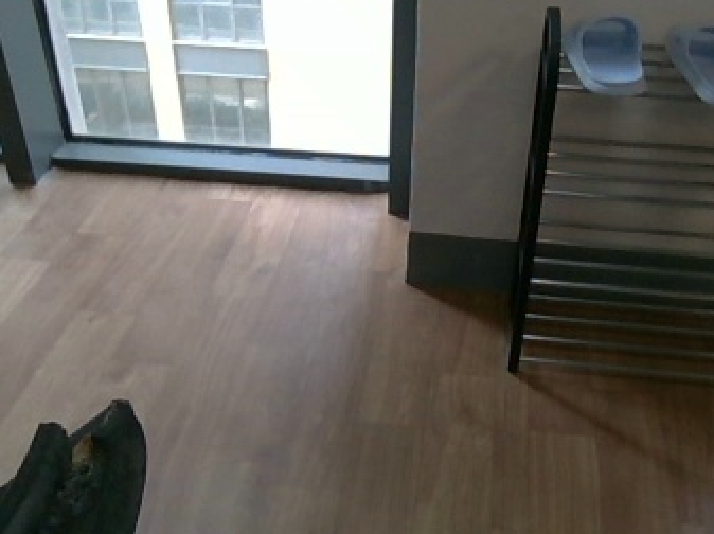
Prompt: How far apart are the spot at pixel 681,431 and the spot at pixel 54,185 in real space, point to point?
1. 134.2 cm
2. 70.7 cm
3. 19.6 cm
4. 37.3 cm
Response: 1.

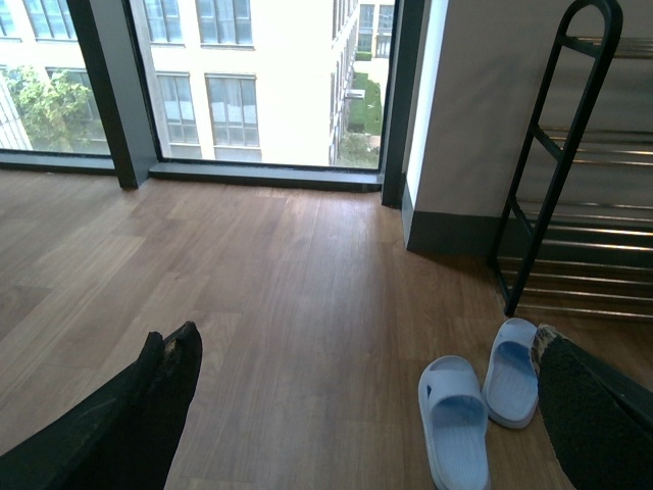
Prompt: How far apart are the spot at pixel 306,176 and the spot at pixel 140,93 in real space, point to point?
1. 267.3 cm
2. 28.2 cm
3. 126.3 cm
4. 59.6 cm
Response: 4.

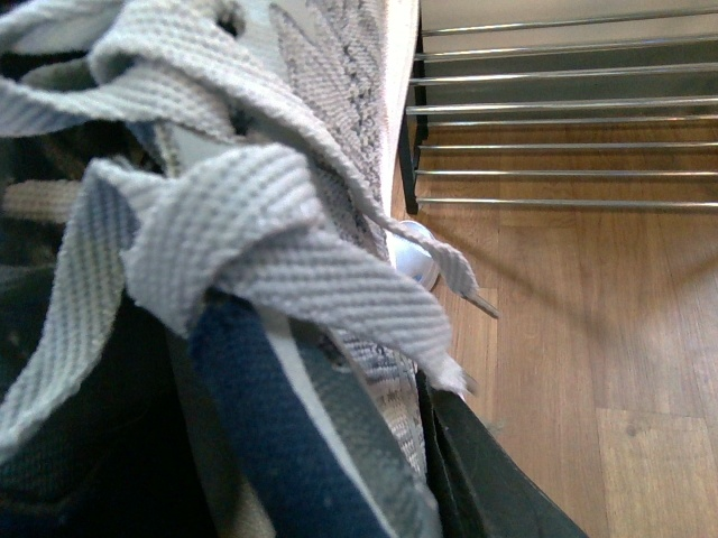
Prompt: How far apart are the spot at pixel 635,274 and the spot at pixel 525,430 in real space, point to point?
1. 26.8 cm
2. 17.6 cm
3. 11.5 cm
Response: 1.

